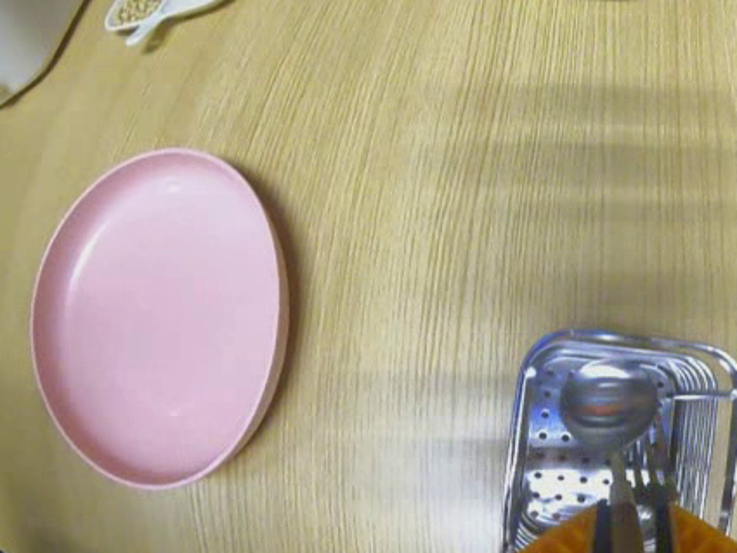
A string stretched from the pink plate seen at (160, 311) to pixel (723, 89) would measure 373 mm.
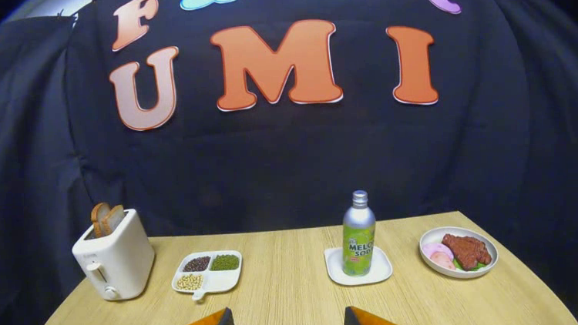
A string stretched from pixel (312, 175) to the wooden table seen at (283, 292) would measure 404 mm.
